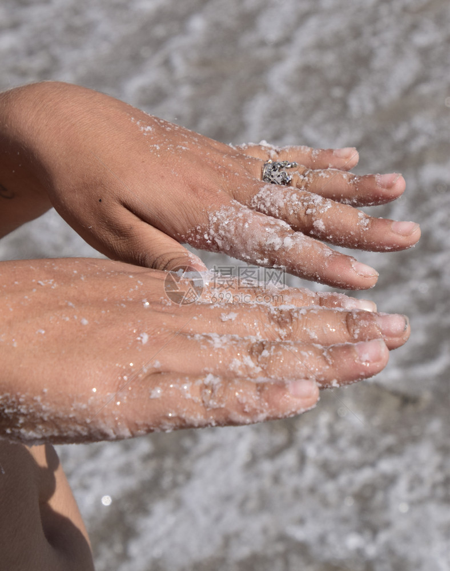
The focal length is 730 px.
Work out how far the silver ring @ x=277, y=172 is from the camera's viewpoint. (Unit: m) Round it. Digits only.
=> 0.33
